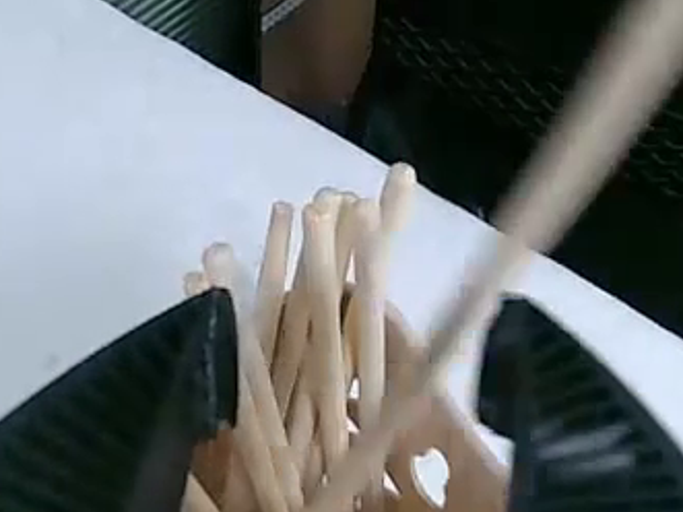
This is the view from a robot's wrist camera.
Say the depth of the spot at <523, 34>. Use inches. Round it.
26
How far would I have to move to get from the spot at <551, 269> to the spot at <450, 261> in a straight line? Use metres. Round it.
0.05
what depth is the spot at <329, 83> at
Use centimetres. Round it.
138
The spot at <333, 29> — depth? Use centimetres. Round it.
130
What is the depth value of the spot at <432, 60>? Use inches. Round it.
28
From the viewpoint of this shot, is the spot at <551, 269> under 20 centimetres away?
no
